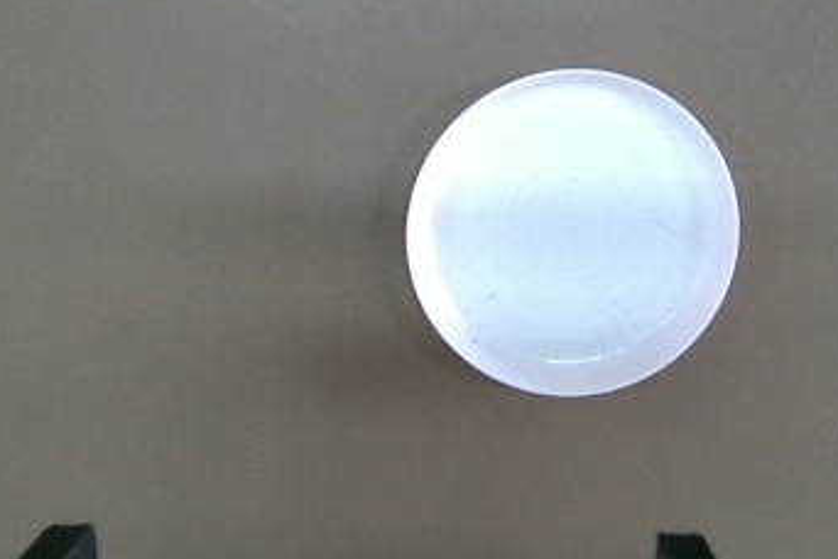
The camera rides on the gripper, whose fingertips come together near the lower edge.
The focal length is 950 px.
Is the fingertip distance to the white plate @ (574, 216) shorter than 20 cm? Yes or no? no
